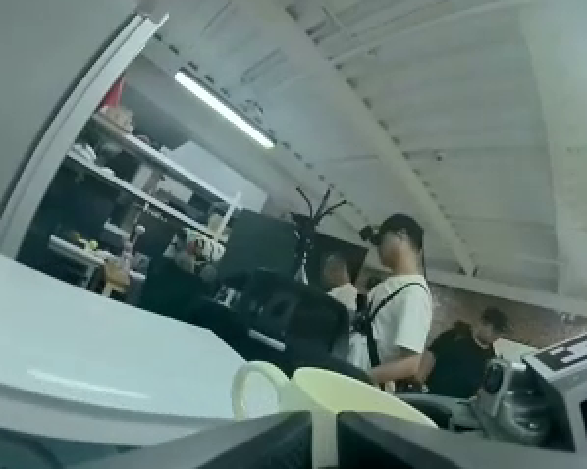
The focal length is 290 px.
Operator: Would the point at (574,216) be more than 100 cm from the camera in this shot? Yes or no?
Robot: Yes
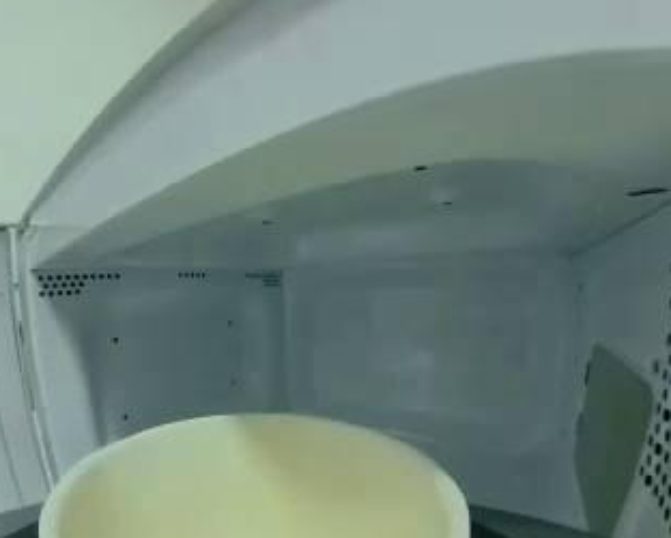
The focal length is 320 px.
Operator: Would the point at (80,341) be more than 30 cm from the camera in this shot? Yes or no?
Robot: No
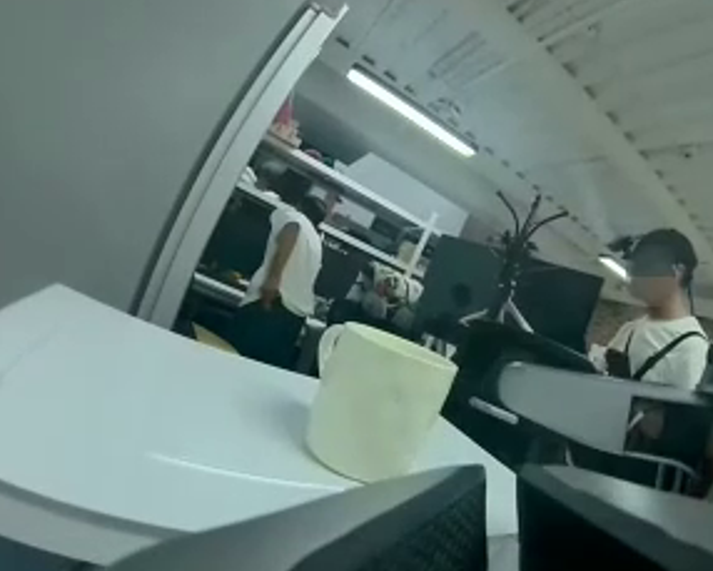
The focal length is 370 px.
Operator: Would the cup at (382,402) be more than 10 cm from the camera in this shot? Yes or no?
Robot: Yes
